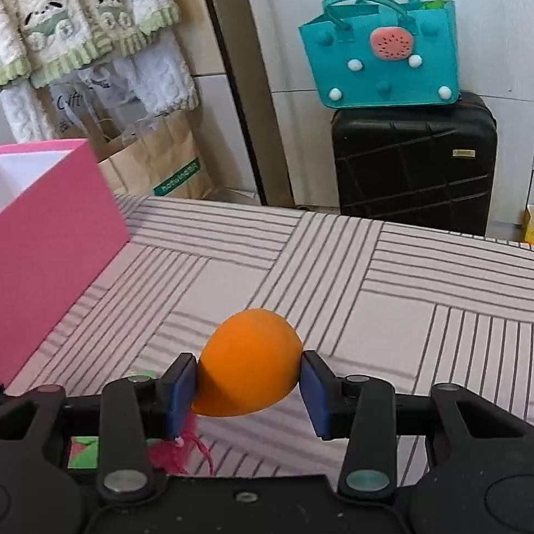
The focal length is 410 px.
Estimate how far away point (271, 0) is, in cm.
82.3
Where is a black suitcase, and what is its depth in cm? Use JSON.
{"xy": [407, 165], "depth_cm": 75.9}
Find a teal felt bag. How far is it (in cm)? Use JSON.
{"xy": [376, 51], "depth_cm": 65.3}
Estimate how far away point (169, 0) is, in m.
0.91
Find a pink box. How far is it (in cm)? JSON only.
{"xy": [7, 245], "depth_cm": 26.4}
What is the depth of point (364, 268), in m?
0.29
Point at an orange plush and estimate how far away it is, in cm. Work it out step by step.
Location: (248, 364)
Opposite edges: (242, 415), (257, 309)
Size in pixels = √((257 − 242)² + (415 − 309)²) = 107 px
True size ≈ 3.9 cm
Distance from the camera = focal length × true size / size in pixels = 410 × 3.9 / 107 = 14.9 cm
